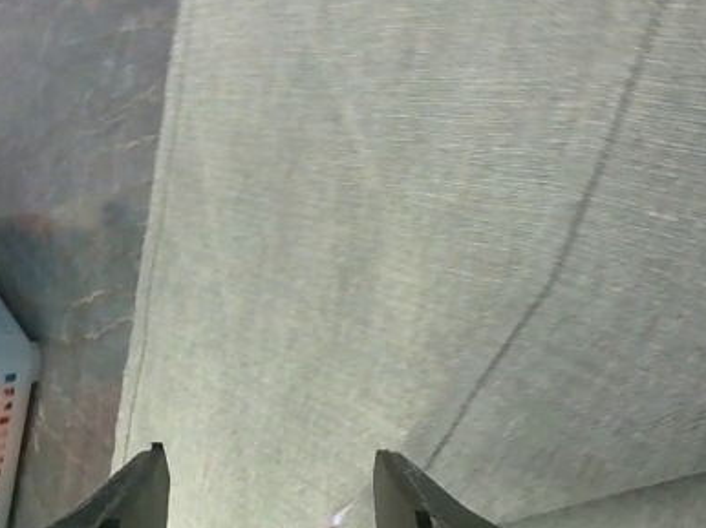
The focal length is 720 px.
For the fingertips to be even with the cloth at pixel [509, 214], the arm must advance 7 centimeters.
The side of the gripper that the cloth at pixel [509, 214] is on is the right.
